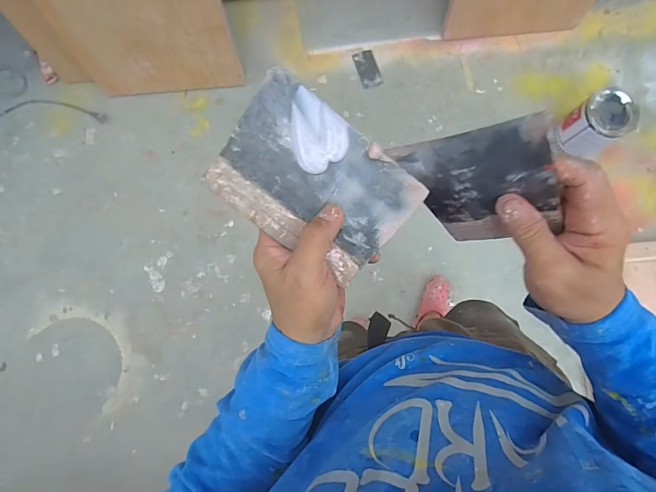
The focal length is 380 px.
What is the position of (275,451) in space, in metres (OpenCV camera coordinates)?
(-0.042, 0.166, 0.312)

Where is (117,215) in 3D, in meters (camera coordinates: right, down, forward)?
(-0.735, -0.109, 1.376)

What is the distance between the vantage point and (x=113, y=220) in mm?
1369

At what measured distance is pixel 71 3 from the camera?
114.5cm

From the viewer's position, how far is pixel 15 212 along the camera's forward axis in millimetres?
1366

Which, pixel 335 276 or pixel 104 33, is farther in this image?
pixel 104 33

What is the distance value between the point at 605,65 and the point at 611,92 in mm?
338

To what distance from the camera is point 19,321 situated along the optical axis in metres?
1.341

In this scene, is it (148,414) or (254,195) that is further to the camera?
(148,414)

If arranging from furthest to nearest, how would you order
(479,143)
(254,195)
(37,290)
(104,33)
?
(37,290), (104,33), (254,195), (479,143)

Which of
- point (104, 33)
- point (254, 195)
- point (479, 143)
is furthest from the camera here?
point (104, 33)

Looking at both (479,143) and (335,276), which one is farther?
(335,276)

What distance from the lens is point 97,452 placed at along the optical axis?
4.183 ft

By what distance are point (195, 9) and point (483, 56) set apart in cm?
100.8

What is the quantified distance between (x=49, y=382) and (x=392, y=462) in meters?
1.481

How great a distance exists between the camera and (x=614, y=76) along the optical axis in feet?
4.473

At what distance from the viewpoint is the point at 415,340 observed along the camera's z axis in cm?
39.1

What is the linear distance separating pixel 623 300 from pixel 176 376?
1.299 meters

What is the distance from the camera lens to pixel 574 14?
1.325 meters

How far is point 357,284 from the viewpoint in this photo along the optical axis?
134.0 cm

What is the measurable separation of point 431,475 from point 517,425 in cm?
8.4

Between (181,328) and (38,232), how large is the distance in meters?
0.585

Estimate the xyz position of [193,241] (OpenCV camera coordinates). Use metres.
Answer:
(-0.469, -0.017, 1.361)
